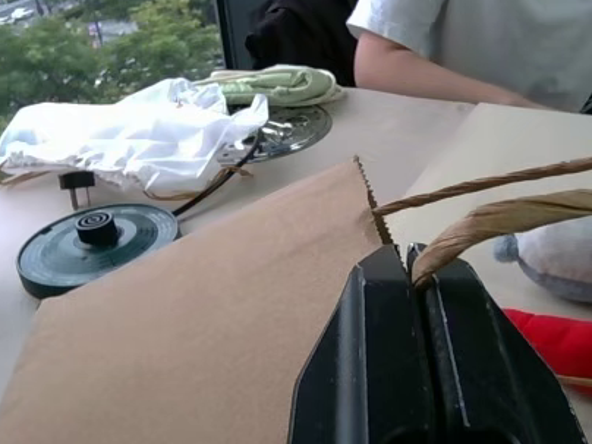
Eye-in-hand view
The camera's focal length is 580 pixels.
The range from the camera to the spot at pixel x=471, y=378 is 6 cm.
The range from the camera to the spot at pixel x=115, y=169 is 55 cm.
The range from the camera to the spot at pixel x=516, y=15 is 80 cm.
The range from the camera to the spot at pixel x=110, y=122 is 61 cm.
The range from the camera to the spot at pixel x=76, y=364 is 17 cm.
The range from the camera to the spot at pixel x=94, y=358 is 17 cm.
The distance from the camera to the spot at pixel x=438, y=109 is 74 cm.
